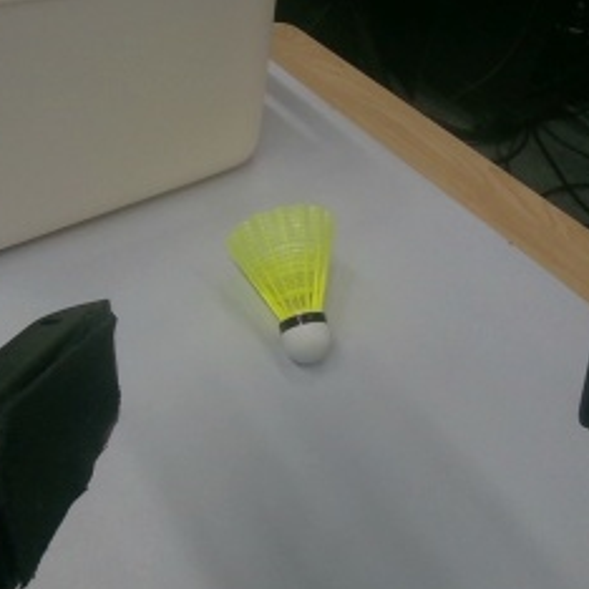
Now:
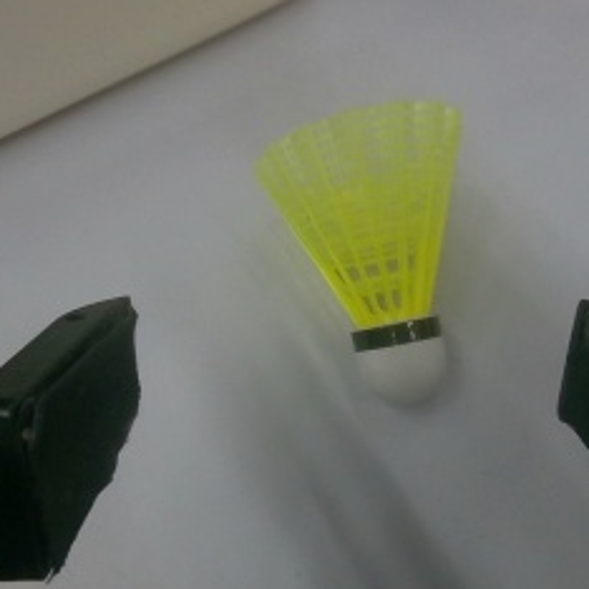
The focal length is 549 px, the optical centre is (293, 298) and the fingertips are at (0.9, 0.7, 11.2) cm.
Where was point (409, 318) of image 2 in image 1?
[309, 311]
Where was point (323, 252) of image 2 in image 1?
[263, 280]
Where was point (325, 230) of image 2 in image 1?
[266, 266]
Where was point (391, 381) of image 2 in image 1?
[299, 346]
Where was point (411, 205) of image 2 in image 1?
[310, 253]
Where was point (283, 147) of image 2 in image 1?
[243, 225]
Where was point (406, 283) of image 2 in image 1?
[308, 293]
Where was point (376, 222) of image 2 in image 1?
[292, 262]
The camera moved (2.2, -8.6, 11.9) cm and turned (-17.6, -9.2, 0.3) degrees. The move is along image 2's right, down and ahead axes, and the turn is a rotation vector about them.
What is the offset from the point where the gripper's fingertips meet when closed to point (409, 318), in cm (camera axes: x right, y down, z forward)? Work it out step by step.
Match in image 1: (309, 311)
Lens distortion: small
Without the rotation = (309, 311) rotated by (17.6, 9.2, -0.3) degrees = (401, 136)
Shift in y = 136 − 318 = -182 px
Pixels from centre = 136 − 298 = -162 px
Depth = (focal length × move down − pixels from centre × move ahead) / shift = (549 × (-8.6) − (-162) × 11.9) / (-182) = (-4721.4 − (-1927.8)) / (-182) = -2793.6 / (-182) = 15.3 cm
Right of the camera = (x − centre x) × depth / focal length = (409 − 293) × 15.3 / 549 = 3.2 cm
Down from the camera = (y − centre y) × depth / focal length = (318 − 298) × 15.3 / 549 = 0.6 cm
Offset = (right, down, depth) − fingertips = (3.2, 0.6, 15.3) − (0.9, 0.7, 11.2) = (2.3, -0.1, 4.1) cm
If I closed now, would that point be between the fingertips? no
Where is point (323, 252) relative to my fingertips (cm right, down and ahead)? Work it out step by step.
Match in image 1: (263, 280)
Lens distortion: small
Without the rotation = (263, 280) rotated by (17.6, 9.2, -0.3) degrees = (352, 103)
Shift in y = 103 − 252 = -149 px
Pixels from centre = 103 − 298 = -195 px
Depth = (focal length × move down − pixels from centre × move ahead) / shift = (549 × (-8.6) − (-195) × 11.9) / (-149) = (-4721.4 − (-2320.5)) / (-149) = -2400.9 / (-149) = 16.1 cm
Right of the camera = (x − centre x) × depth / focal length = (323 − 293) × 16.1 / 549 = 0.9 cm
Down from the camera = (y − centre y) × depth / focal length = (252 − 298) × 16.1 / 549 = -1.3 cm
Offset = (right, down, depth) − fingertips = (0.9, -1.3, 16.1) − (0.9, 0.7, 11.2) = (0.0, -2.0, 4.9) cm
If I closed now, would that point be between the fingertips? no
